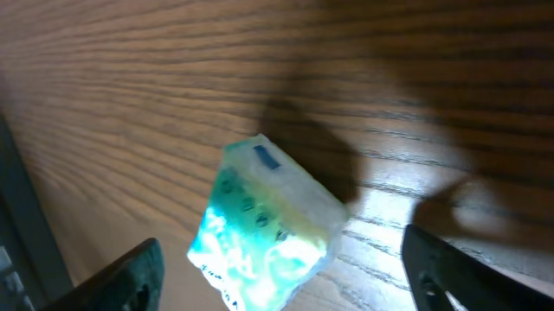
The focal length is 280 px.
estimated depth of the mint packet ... 0.09 m
